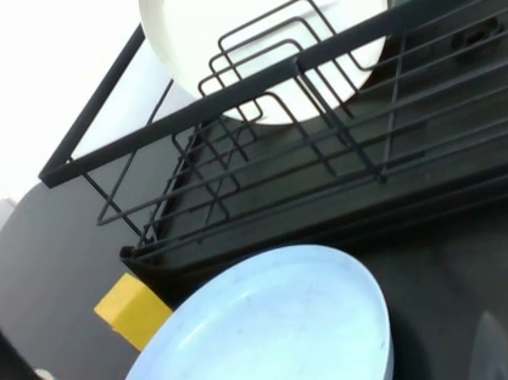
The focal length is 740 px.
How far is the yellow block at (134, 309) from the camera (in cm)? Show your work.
True size ~ 3.6 cm
Edge pixels: (116, 330), (151, 291)
Size in pixels = sqrt((151 - 116)**2 + (330 - 291)**2) = 52 px
Distance from the camera = focal length * true size / size in pixels = 740 * 3.6 / 52 = 51.2 cm
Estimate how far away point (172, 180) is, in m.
0.65
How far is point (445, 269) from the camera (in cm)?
41.1
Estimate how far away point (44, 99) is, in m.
0.88
